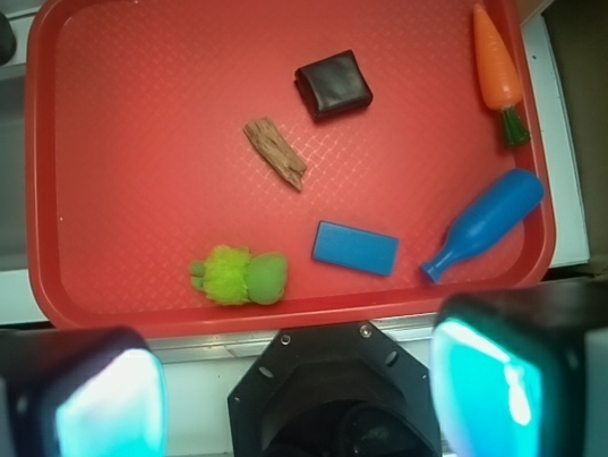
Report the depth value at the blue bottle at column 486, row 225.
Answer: 290 millimetres
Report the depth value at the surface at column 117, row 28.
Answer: 312 millimetres
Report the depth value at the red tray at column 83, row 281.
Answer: 301 millimetres
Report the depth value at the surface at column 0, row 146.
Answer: 311 millimetres
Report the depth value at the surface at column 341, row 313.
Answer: 288 millimetres
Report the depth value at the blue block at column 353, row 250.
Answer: 296 millimetres
